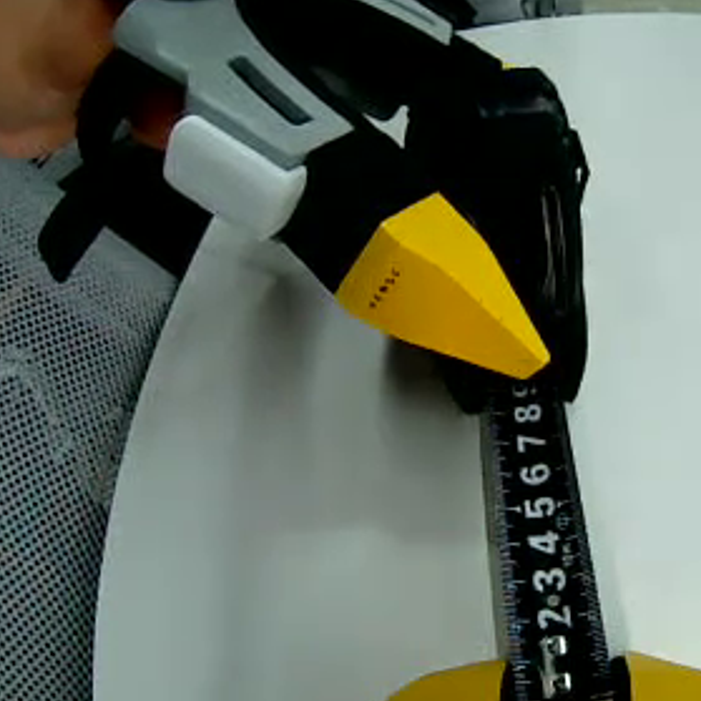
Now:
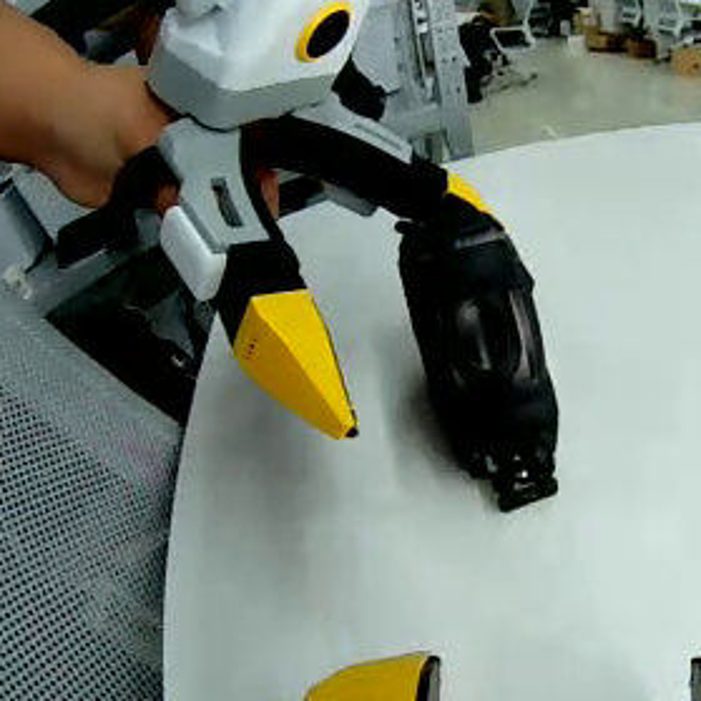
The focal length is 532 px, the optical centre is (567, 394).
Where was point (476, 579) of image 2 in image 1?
[431, 541]
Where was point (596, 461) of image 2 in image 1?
[619, 417]
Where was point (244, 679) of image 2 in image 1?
[170, 595]
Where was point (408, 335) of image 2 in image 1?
hidden
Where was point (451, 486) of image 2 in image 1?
[432, 411]
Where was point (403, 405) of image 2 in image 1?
hidden
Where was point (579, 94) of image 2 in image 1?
out of view
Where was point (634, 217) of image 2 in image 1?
out of view
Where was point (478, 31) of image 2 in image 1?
out of view
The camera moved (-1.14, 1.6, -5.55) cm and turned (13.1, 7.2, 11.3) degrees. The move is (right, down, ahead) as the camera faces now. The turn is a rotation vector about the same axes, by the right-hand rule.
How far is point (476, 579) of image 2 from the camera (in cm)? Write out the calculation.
Match in image 1: (431, 541)
Lens distortion: too large to triangulate
Depth by eye ≈ 18.3 cm
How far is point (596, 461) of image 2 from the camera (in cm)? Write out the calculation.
Match in image 1: (619, 417)
Lens distortion: small
Corrected for the turn = (619, 417) rotated by (-13.1, -7.2, -11.3) degrees = (569, 537)
Shift in y = 537 − 461 = 76 px
Pixels from centre = 537 − 394 = 143 px
Depth = (focal length × move down − pixels from centre × move ahead) / shift = (532 × 1.6 − 143 × (-5.55)) / 76 = (851.2 − (-793.65)) / 76 = 1644.85 / 76 = 21.6 cm
